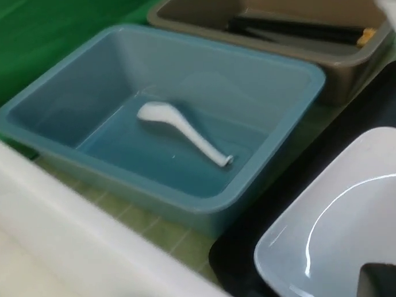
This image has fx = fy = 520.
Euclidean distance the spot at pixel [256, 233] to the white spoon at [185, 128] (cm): 17.1
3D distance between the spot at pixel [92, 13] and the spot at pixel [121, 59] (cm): 6.6
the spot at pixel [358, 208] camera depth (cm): 50.0
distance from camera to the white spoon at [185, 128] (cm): 61.1
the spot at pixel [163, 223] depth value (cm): 53.3
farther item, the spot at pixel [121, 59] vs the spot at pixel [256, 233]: spot at pixel [121, 59]
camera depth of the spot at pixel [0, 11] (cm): 57.5
